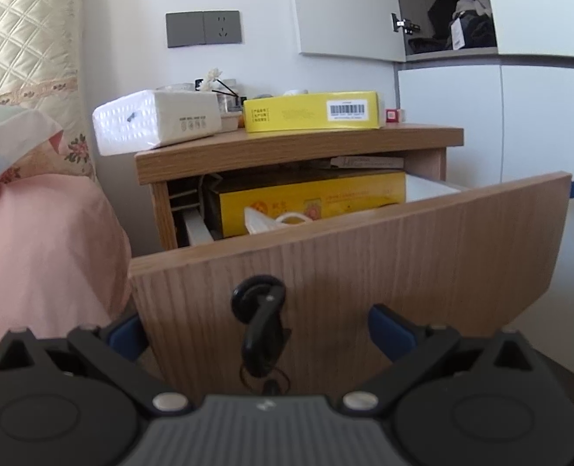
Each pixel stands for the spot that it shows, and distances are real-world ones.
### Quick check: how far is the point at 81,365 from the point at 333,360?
11.5 centimeters

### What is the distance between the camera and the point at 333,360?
15.1 centimeters

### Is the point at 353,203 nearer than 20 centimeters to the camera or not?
no

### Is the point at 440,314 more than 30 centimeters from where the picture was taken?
no

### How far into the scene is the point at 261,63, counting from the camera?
68.7 centimeters

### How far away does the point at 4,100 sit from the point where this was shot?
35.7 centimeters

